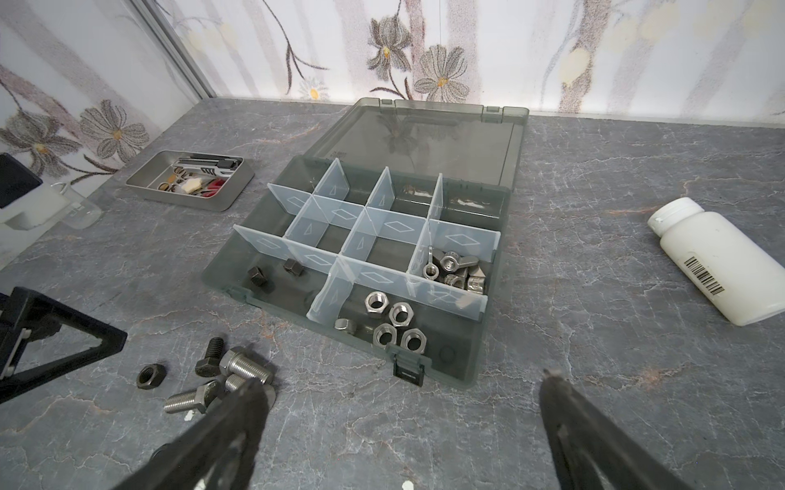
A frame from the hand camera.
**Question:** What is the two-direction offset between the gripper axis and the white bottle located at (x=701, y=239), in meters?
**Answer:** Right by 0.271 meters and down by 0.024 meters.

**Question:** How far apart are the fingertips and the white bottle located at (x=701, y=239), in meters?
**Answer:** 0.316 meters.

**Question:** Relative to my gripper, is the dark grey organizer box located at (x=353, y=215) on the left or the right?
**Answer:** Left.

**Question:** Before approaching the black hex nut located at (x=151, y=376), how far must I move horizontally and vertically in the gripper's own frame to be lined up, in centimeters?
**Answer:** Left by 26.9 centimeters and down by 17.1 centimeters.

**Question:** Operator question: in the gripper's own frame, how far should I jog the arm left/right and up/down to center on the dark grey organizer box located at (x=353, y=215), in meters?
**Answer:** Left by 0.057 meters and down by 0.037 meters.

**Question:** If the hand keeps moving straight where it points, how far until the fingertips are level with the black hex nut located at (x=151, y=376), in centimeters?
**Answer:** 14.0 centimeters.

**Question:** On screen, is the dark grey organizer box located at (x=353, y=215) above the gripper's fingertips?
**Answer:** Yes.

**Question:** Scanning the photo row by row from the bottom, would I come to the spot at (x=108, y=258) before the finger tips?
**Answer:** No.

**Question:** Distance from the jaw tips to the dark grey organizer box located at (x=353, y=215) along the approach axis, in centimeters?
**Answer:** 24.5 centimeters.

